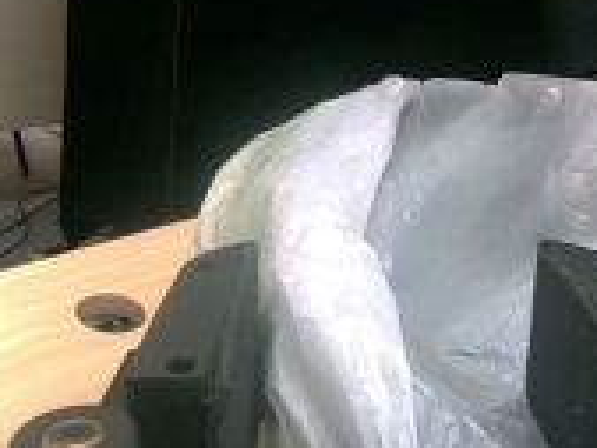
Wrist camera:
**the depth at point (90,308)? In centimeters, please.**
55.7 cm

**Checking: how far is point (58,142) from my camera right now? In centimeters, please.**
228.7 cm

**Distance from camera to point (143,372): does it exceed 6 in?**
nope

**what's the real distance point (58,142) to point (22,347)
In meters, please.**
1.886 m

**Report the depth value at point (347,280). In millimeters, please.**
95 mm

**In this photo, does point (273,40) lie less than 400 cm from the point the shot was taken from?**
yep

